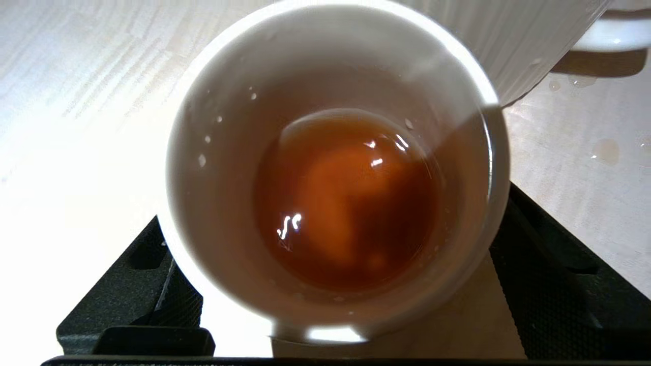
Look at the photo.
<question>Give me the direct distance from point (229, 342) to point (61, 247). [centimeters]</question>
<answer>They're about 11.2 centimeters apart.</answer>
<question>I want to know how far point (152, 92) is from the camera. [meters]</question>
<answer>I'd estimate 0.196 meters.</answer>
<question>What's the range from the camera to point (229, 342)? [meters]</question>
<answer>I'd estimate 0.153 meters.</answer>
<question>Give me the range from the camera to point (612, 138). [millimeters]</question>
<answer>The depth is 148 millimeters.</answer>
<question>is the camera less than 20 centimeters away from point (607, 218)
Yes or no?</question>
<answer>Yes.</answer>
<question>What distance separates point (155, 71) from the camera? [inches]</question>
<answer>Its depth is about 7.8 inches.</answer>
